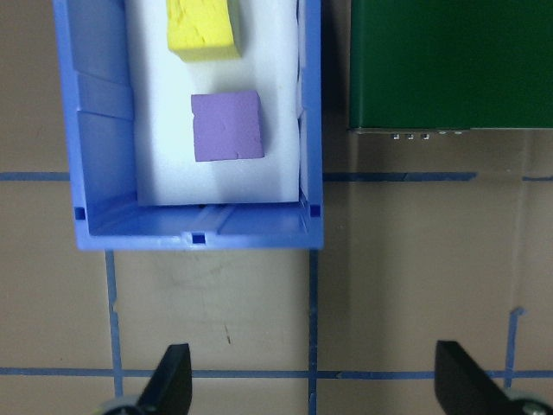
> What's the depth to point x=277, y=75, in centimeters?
40.9cm
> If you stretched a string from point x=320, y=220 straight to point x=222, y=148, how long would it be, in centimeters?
12.3cm
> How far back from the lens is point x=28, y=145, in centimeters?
45.7cm
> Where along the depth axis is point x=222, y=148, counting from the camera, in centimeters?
38.1cm
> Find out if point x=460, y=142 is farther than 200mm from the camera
yes
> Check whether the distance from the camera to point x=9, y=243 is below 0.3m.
no
